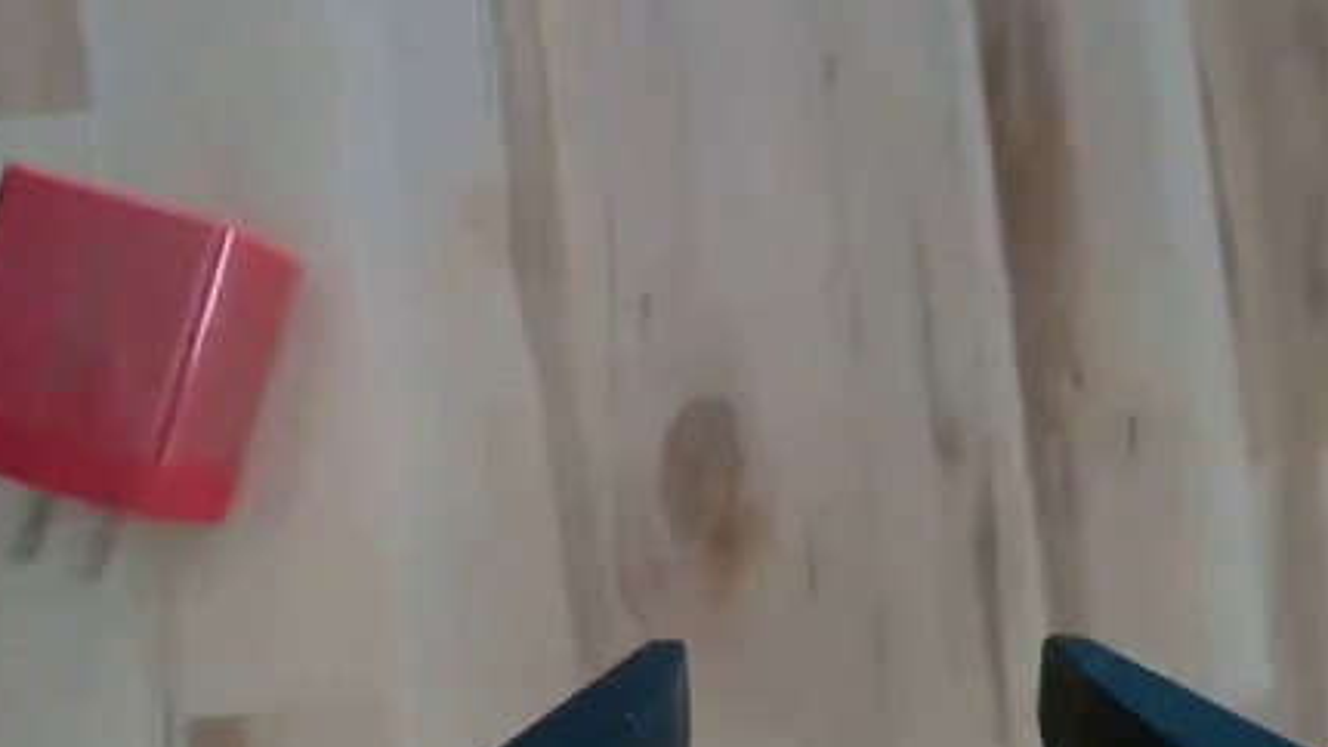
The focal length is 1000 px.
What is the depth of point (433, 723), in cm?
20.3
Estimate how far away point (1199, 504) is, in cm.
20.3
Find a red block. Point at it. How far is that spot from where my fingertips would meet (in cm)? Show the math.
Where the fingertips would meet: at (884, 675), depth ≈ 10.9 cm
Red block: at (128, 297), depth ≈ 17.7 cm
Forward = object depth − fingertip depth = 17.7 − 10.9 = 6.8 cm
Right of the fingertips ≈ -12.9 cm
Down from the fingertips ≈ -5.6 cm
Straight-line distance = √(forward² + right² + down²) = √(6.8² + (-12.9)² + (-5.6)²) = 15.6 cm
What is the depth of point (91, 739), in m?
0.203
